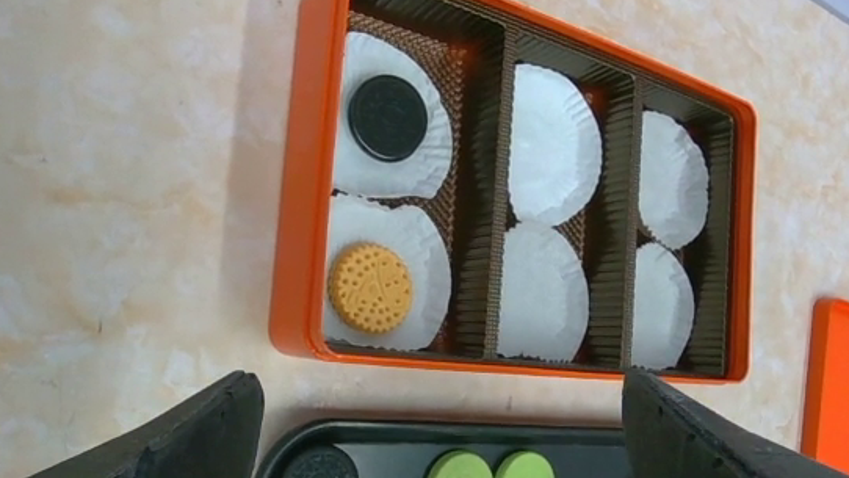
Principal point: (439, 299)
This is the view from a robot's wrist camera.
[request] State the position of the orange cookie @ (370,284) relative to the fingertips of the gripper as x, y, z values in cm, with the camera axes being x forward, y right, z up.
[reply] (21.4, -3.7, 2.7)
[request] Using camera axes x forward, y right, z up, what displacement in cm would take the gripper's fingertips to the paper liner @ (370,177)?
[reply] (22.2, -3.7, 8.6)
